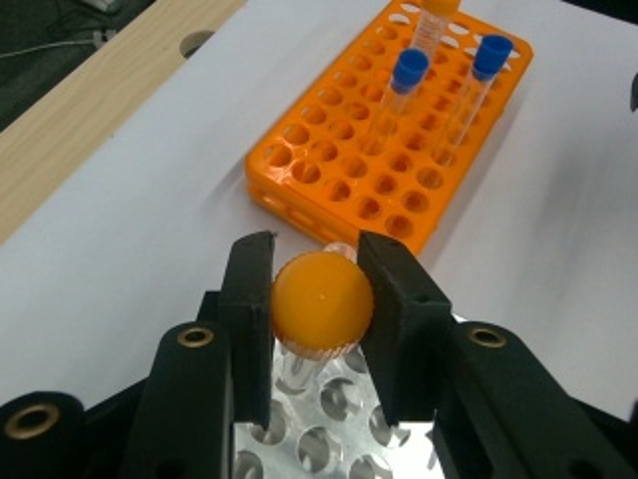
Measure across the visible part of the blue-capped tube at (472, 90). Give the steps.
Real span ≈ 8.6 cm
Edges: (434, 161), (501, 36)
Span in the image = √((501 − 434)² + (161 − 36)²) = 142 px
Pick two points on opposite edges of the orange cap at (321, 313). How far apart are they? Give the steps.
Real span ≈ 2.2 cm
Edges: (321, 252), (321, 358)
Span in the image = 358 − 252 = 106 px
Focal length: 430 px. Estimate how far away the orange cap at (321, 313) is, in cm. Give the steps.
Depth = focal length × real span / span in the image = 430 × 2.2 / 106 = 8.9 cm
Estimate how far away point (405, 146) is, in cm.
30.4
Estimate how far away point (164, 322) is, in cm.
27.8
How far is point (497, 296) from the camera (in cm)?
29.8
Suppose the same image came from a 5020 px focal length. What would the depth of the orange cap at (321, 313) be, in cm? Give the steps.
Depth = focal length × real span / span in the image = 5020 × 2.2 / 106 = 104.2 cm
